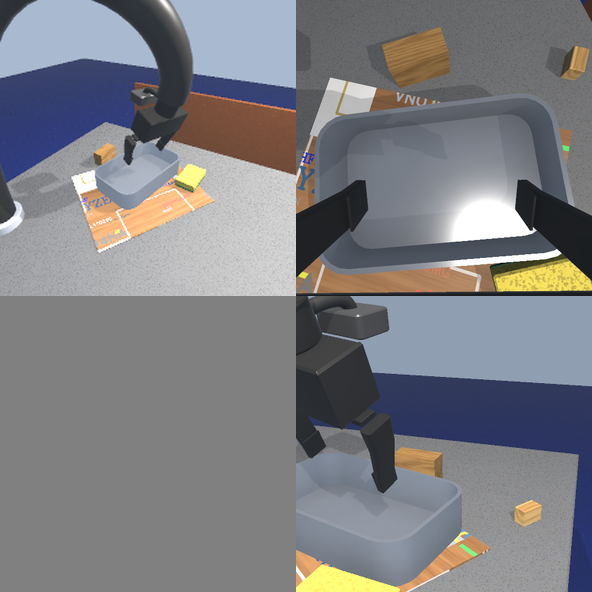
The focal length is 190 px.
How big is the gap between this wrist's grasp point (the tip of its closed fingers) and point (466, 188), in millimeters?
84

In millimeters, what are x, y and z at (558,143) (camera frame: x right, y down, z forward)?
(103, -4, 173)

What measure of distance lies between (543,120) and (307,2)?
0.361 m

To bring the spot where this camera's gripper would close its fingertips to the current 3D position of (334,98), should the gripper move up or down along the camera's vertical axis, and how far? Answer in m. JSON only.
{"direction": "up", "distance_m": 0.100}

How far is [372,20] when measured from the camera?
26.8 cm

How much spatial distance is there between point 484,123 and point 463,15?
0.507ft

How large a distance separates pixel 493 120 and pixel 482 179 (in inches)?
2.80

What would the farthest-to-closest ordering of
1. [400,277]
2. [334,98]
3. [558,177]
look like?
1. [334,98]
2. [400,277]
3. [558,177]

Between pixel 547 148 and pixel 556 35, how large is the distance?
0.528ft

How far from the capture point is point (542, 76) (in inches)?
9.43

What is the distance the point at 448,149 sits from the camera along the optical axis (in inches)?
8.98

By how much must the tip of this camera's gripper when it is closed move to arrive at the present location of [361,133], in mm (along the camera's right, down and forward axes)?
(-101, -52, 97)

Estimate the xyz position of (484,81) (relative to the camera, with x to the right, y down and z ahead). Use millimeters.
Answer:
(52, -84, 243)

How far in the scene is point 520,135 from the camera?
0.225m

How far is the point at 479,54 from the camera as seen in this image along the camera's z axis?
25.0 cm

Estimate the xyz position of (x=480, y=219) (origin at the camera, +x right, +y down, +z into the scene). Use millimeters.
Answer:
(41, 80, 214)

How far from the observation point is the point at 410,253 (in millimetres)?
191

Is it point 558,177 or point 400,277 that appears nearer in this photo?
point 558,177

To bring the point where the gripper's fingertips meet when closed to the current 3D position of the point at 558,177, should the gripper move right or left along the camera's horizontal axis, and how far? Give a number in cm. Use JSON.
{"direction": "right", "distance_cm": 10.7}

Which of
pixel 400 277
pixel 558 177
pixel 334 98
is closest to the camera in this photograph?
pixel 558 177

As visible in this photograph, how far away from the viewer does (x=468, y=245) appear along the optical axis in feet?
0.644

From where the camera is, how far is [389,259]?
182 mm

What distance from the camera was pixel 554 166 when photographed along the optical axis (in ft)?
0.593

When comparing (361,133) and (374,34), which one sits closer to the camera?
(361,133)

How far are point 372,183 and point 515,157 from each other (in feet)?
0.560

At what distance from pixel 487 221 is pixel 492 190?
3.5 cm

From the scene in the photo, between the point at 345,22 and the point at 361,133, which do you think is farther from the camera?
the point at 345,22
